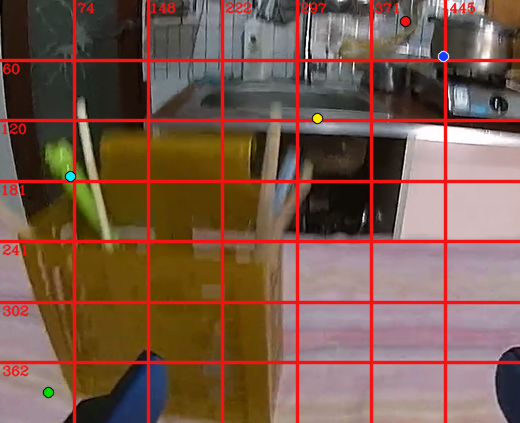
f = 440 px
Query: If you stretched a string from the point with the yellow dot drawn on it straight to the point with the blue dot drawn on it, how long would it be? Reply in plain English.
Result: The vector from the point with the yellow dot drawn on it to the point with the blue dot drawn on it has a length of 44.7 cm.
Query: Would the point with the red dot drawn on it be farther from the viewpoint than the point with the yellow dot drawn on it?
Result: Yes
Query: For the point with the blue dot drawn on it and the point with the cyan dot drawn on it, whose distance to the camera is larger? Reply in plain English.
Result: Measured from the camera, the farther of the point with the blue dot drawn on it and the point with the cyan dot drawn on it is the point with the blue dot drawn on it.
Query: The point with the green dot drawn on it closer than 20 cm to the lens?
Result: No
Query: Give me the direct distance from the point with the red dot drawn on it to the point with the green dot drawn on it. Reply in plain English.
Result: The real-world distance between the point with the red dot drawn on it and the point with the green dot drawn on it is approximately 147.1 cm.
